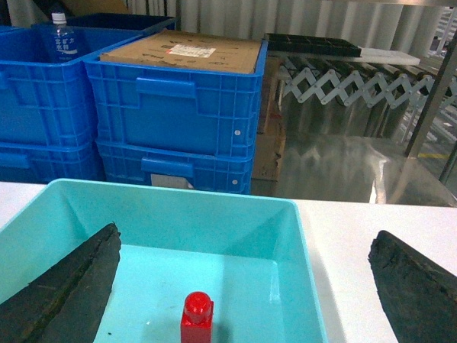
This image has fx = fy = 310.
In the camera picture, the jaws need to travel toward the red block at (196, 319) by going down.
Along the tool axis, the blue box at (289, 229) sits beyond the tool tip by 21 centimetres.
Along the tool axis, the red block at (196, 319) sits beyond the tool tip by 11 centimetres.
